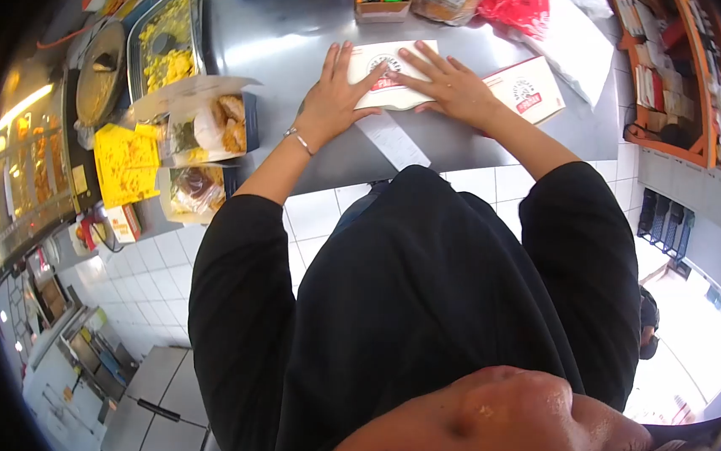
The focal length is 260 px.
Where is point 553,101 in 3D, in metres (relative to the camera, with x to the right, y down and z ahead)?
(0.355, -0.237, 0.343)

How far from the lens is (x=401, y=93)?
0.364 m

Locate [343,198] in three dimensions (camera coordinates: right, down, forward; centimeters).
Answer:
(-8.7, -13.9, 132.1)

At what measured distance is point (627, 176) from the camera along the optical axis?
115.8 cm

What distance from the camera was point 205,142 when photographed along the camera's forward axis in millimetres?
424

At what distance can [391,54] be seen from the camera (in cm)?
34.1

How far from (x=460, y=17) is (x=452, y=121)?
0.212 meters

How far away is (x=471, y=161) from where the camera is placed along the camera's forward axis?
0.467 m

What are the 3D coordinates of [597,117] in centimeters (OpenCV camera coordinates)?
(59.4, -28.4, 40.6)

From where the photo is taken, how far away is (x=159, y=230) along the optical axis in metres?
0.567

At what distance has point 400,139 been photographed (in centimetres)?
44.7

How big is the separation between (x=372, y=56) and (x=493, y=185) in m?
1.259

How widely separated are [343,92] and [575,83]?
50.2cm

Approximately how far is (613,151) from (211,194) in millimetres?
995

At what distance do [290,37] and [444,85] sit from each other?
607 mm

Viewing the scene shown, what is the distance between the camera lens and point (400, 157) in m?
0.457

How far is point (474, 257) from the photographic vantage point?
200 mm
